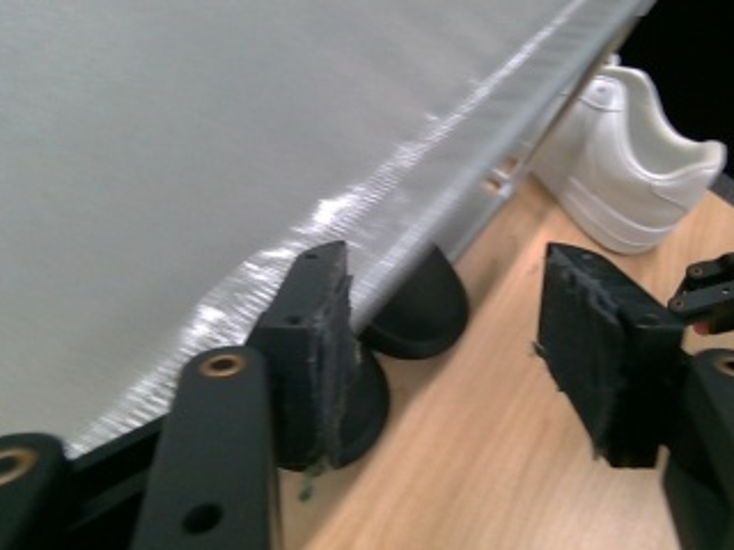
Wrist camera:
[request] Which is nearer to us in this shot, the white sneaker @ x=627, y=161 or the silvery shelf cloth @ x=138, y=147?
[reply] the silvery shelf cloth
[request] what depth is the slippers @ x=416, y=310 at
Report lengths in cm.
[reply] 32.0 cm
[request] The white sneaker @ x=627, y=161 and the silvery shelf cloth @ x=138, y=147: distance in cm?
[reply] 34.1 cm
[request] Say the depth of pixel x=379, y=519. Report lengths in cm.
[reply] 29.2 cm
